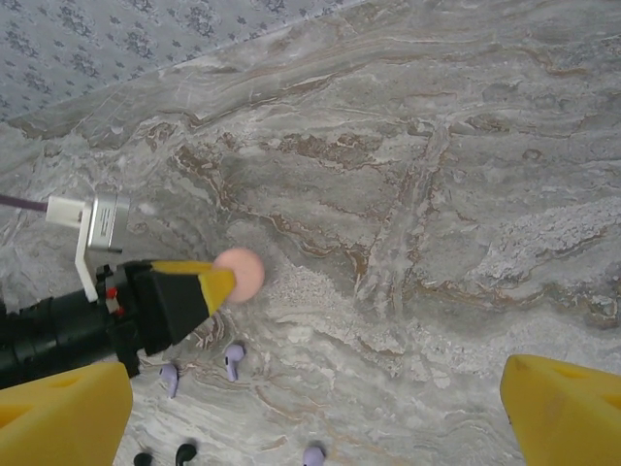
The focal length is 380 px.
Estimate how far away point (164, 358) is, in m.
0.389
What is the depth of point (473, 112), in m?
0.368
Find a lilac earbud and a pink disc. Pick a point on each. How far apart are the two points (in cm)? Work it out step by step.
Lilac earbud: at (234, 354), depth ≈ 35.2 cm
Pink disc: at (243, 261), depth ≈ 33.9 cm
Offset across the image ≈ 8.8 cm
Depth offset = 35.2 - 33.9 = 1.3 cm
Distance = sqrt(offset across the image^2 + depth offset^2) = sqrt(8.8^2 + 1.3^2) = 8.9 cm
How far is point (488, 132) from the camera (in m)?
0.354
